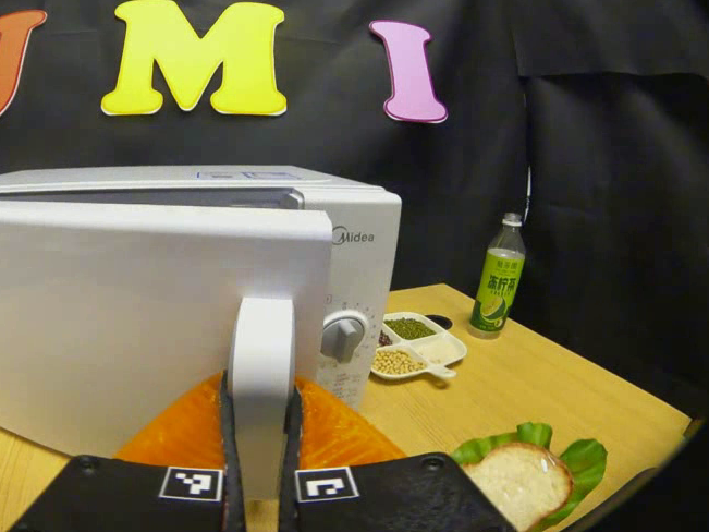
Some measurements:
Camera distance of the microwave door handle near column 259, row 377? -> Somewhere near 10.3 centimetres.
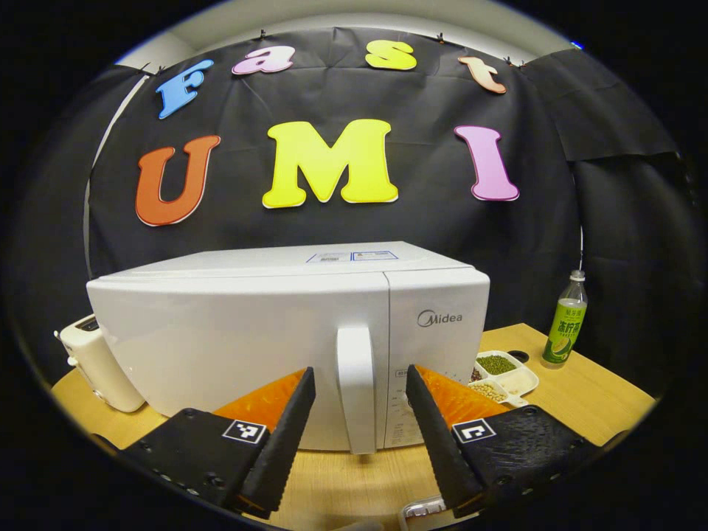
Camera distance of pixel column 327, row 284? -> Somewhere near 14.7 centimetres.
